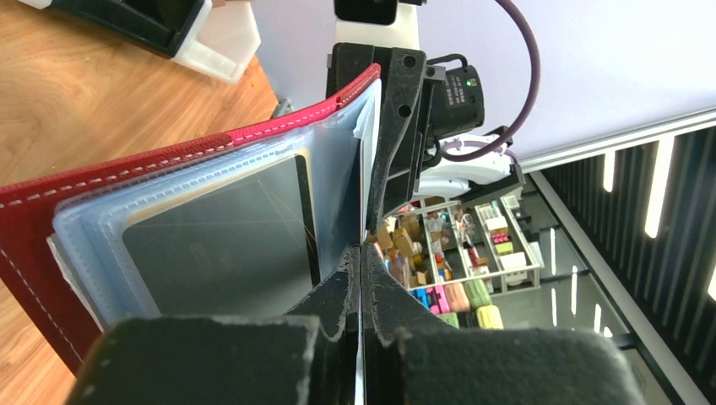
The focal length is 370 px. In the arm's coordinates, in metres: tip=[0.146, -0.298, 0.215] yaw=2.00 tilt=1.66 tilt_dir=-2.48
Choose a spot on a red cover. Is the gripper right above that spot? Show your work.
Red cover: pixel (30, 198)
Where the gripper would land: left of the picture
Gap right in the picture ≈ -0.078 m, after correcting for the viewing angle (in raw pixels, the point is right of the landing spot)
Gap up in the picture ≈ -0.041 m
Picture right, in the arm's axes = (cos(yaw), sin(yaw)) = (cos(2.00), sin(2.00)) = (-0.416, 0.909)
Picture up, in the arm's axes = (-sin(yaw), cos(yaw)) = (-0.909, -0.416)
Move = gap right × picture right + gap up × picture up = -0.078 × (-0.416, 0.909) + (-0.041) × (-0.909, -0.416) = (0.070, -0.054) m
Target = tip + move = (0.146, -0.298) + (0.070, -0.054) = (0.216, -0.352) m
Length of the move = √(0.070² + (-0.054)²) = 0.088 m
Lined up (within 0.02 m)? 0.088 ≥ 0.02, so no
